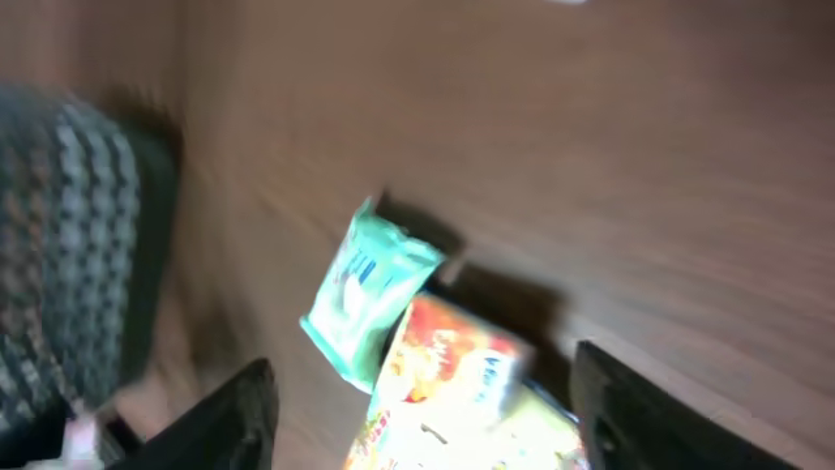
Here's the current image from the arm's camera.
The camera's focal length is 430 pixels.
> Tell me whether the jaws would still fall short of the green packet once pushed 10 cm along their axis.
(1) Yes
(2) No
(1) Yes
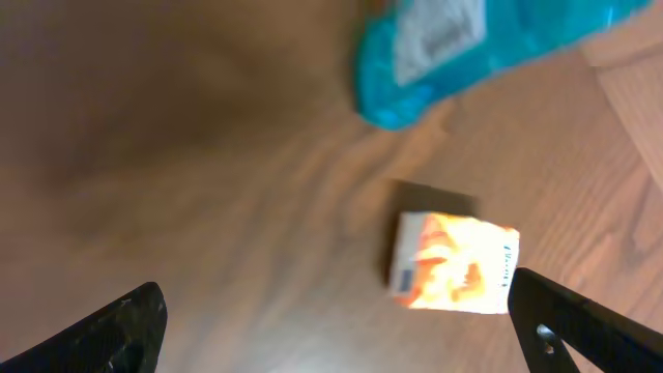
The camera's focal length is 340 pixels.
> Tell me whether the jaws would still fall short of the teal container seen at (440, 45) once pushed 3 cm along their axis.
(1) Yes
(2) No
(1) Yes
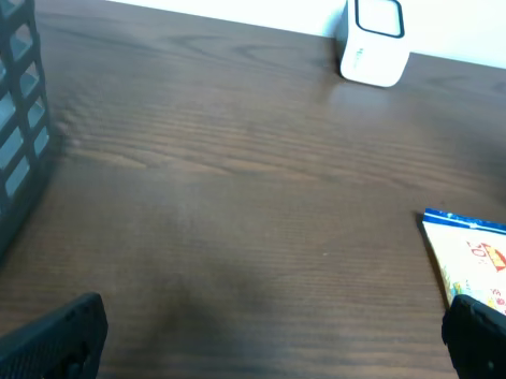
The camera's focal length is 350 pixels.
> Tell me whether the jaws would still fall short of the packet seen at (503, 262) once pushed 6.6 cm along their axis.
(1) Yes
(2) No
(1) Yes
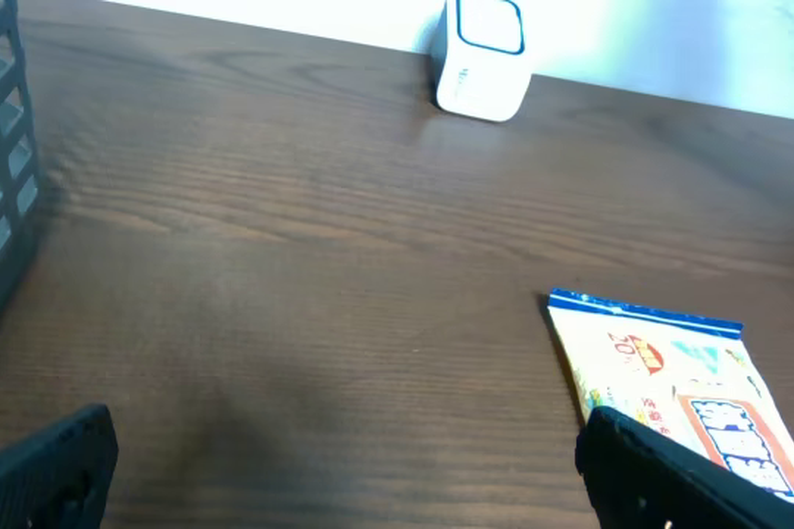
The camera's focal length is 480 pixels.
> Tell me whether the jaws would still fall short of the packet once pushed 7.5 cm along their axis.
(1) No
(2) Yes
(2) Yes
